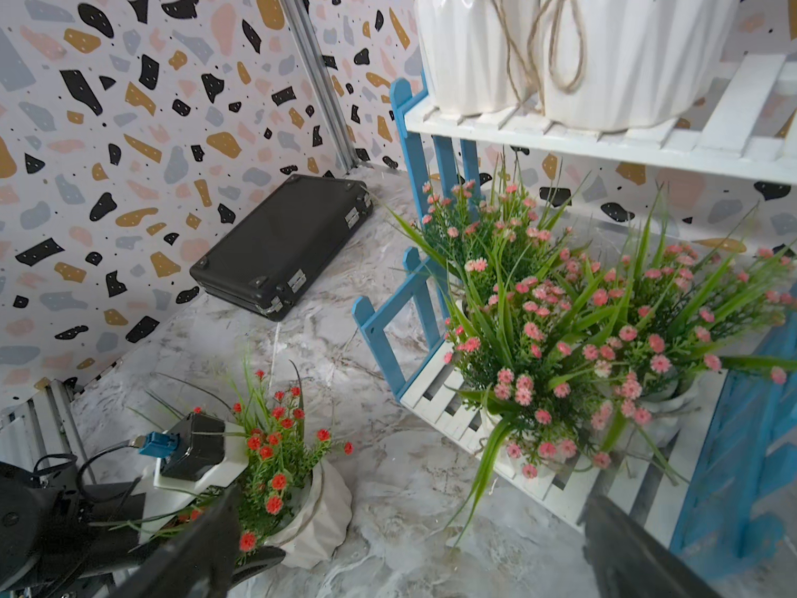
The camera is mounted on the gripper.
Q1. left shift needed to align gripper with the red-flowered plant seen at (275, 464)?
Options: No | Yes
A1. Yes

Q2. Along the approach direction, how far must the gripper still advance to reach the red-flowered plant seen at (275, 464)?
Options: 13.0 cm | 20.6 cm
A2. 13.0 cm

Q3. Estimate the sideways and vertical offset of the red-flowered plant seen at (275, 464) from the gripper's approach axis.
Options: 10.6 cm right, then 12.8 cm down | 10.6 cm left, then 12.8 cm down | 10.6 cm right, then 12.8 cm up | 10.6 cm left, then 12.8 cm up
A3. 10.6 cm left, then 12.8 cm down

